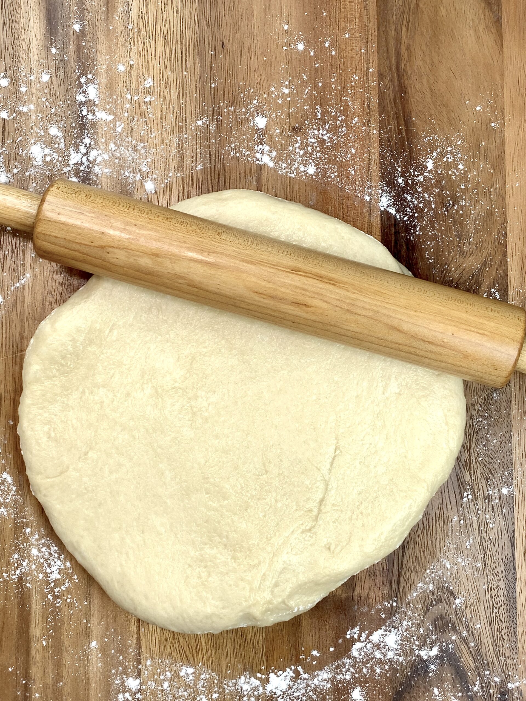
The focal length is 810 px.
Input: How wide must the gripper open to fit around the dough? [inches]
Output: Approximately 9.4 inches.
